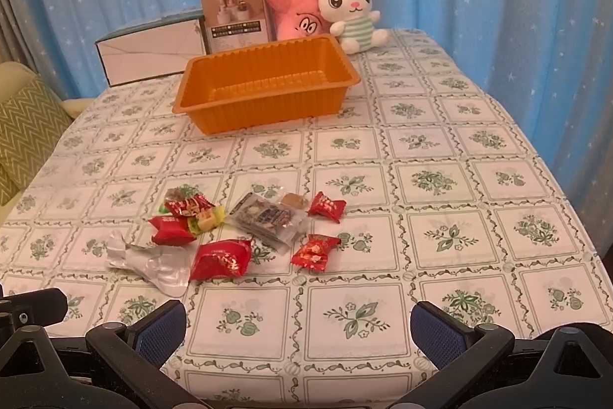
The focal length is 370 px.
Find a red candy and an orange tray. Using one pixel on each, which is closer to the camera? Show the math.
Red candy: at (225, 259), depth: about 33.7 cm
Orange tray: at (272, 70), depth: about 65.8 cm
Depths: 33.7 < 65.8
Closer to the camera: red candy
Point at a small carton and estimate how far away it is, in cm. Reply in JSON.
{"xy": [234, 5], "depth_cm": 69.5}
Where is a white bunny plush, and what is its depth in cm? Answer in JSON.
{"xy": [344, 3], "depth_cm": 66.4}
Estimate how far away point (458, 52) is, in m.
0.916
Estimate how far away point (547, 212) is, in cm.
35.7
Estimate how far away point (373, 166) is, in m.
0.454
